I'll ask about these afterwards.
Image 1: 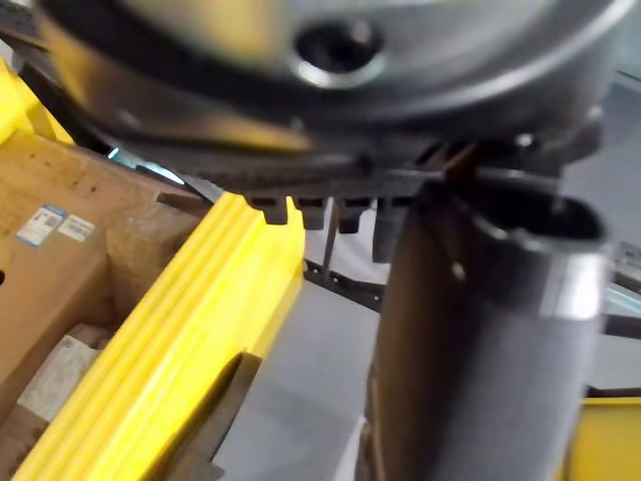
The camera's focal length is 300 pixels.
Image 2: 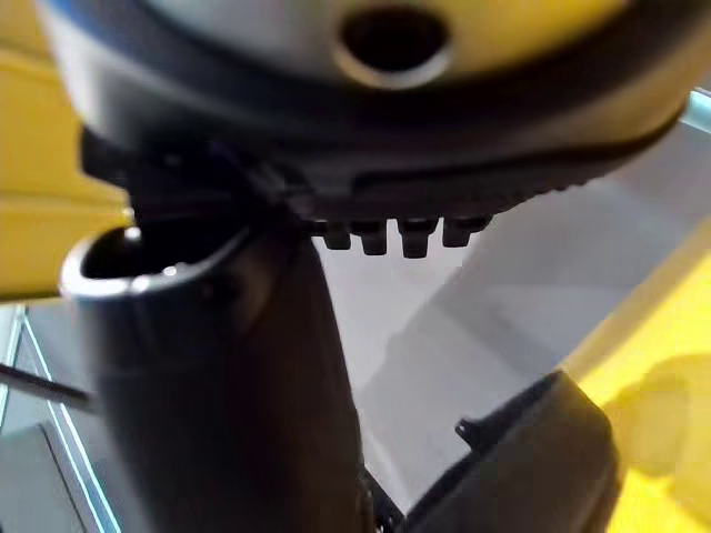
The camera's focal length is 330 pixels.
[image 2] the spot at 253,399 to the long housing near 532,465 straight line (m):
0.101
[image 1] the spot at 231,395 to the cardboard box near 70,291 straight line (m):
0.264
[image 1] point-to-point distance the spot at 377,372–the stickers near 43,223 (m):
0.567
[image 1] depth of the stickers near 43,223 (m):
0.432
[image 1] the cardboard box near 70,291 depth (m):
0.405
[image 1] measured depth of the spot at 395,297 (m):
0.062
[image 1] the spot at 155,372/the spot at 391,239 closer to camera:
spot at 391,239
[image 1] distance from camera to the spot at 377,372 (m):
0.069
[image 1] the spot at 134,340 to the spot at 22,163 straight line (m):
0.463
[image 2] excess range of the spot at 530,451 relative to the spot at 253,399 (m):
0.052
